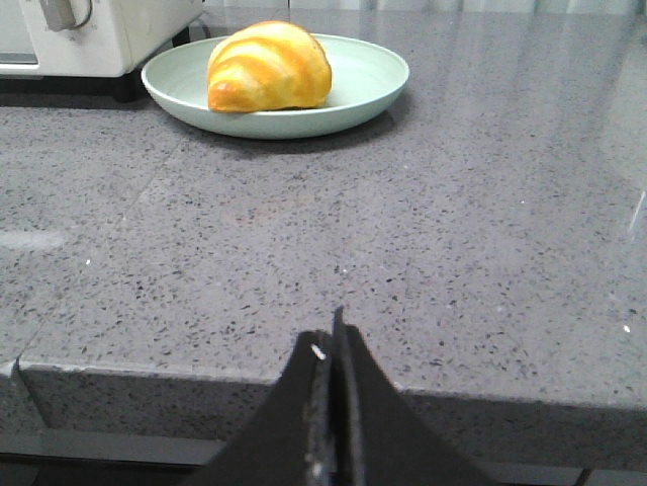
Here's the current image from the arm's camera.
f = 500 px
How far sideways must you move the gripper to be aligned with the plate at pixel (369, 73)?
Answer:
35 millimetres right.
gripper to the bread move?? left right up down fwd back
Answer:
35 millimetres left, 58 millimetres up, 216 millimetres forward.
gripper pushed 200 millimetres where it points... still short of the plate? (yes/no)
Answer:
Yes.
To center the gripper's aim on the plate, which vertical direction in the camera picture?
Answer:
Up.
